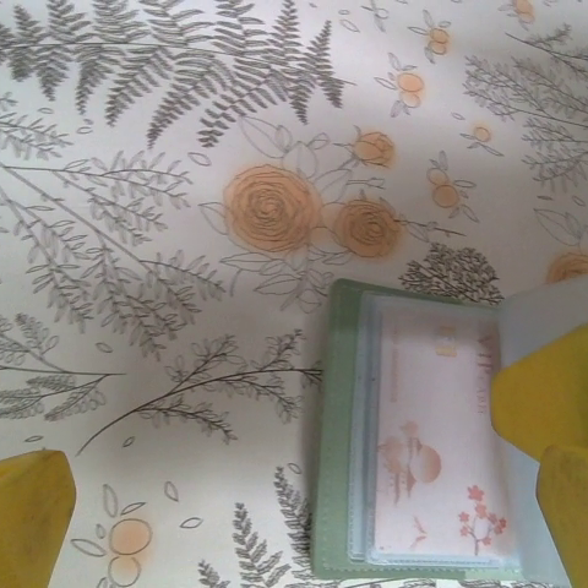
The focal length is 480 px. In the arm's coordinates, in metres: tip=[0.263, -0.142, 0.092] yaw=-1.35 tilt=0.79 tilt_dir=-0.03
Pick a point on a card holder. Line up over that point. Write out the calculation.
Card holder: pixel (335, 466)
Spot straight below the gripper: (254, 460)
Offset right in the image ≈ 0.026 m
Offset up in the image ≈ -0.002 m
Image right, in the arm's axes = (cos(yaw), sin(yaw)) = (cos(-1.35), sin(-1.35)) = (0.219, -0.976)
Image up, in the arm's axes = (-sin(yaw), cos(yaw)) = (0.976, 0.219)
Move = offset right × image right + offset up × image up = 0.026 × (0.219, -0.976) + (-0.002) × (0.976, 0.219) = (0.004, -0.026) m
Target = tip + move = (0.263, -0.142) + (0.004, -0.026) = (0.267, -0.168) m
Length of the move = √(0.004² + (-0.026)²) = 0.026 m
Already lined up (within 0.02 m)? 0.026 ≥ 0.02, so no
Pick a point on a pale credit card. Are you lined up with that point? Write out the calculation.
Pale credit card: pixel (430, 453)
Spot straight below the gripper: (254, 460)
Offset right in the image ≈ 0.062 m
Offset up in the image ≈ 0.001 m
Image right, in the arm's axes = (cos(yaw), sin(yaw)) = (cos(-1.35), sin(-1.35)) = (0.219, -0.976)
Image up, in the arm's axes = (-sin(yaw), cos(yaw)) = (0.976, 0.219)
Move = offset right × image right + offset up × image up = 0.062 × (0.219, -0.976) + 0.001 × (0.976, 0.219) = (0.015, -0.060) m
Target = tip + move = (0.263, -0.142) + (0.015, -0.060) = (0.278, -0.202) m
Length of the move = √(0.015² + (-0.060)²) = 0.062 m
Lined up (within 0.02 m)? 0.062 ≥ 0.02, so no
